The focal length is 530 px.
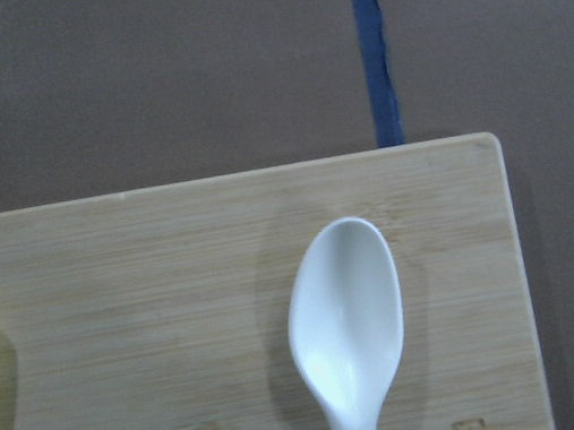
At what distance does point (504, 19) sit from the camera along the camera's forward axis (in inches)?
7.20

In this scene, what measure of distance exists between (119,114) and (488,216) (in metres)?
0.13

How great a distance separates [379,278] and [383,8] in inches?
3.89

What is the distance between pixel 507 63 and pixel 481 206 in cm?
5.6

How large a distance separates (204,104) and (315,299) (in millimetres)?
82

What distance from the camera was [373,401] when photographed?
0.14 m

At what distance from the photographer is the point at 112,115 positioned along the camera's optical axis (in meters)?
0.19

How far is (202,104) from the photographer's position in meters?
0.19

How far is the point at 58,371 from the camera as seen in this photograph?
0.17m

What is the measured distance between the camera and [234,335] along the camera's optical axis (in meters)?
0.17

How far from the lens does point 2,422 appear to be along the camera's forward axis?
16.6cm

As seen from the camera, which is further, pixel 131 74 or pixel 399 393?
pixel 131 74

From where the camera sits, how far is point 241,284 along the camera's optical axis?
0.17m

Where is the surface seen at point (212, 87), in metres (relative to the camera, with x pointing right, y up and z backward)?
(-0.026, 0.045, -0.187)

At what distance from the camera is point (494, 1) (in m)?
0.18

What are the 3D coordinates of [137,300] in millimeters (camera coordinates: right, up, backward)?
(-47, -27, -168)

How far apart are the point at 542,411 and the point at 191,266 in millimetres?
118

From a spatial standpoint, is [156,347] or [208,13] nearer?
[156,347]

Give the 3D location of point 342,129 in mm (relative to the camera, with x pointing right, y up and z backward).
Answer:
(19, 30, -183)

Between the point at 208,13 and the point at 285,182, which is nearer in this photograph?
the point at 285,182

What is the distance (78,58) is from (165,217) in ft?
0.23
